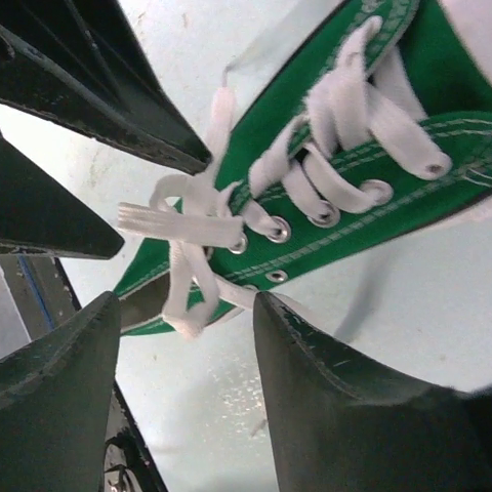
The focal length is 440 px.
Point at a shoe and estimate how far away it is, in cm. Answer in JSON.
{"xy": [432, 113], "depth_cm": 12.7}
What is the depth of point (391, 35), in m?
0.129
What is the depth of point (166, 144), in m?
0.133
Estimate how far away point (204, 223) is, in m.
0.156
